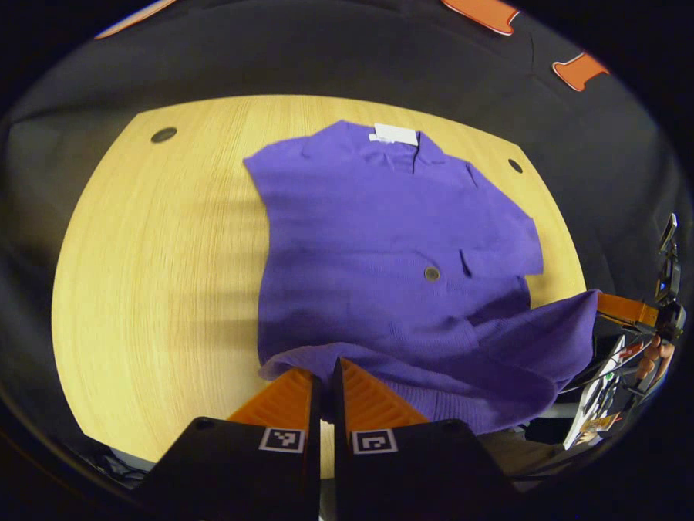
Along the viewing direction, how far away is the surface at x=133, y=359? Roughly is fine.
Approximately 20 centimeters.

Depth-wise, the surface at x=163, y=343 or the surface at x=395, y=424: which comes first?
The surface at x=395, y=424.

Tell me how far it is between the surface at x=120, y=262 and the surface at x=238, y=363. Roughly is fine.
Approximately 24 centimeters.

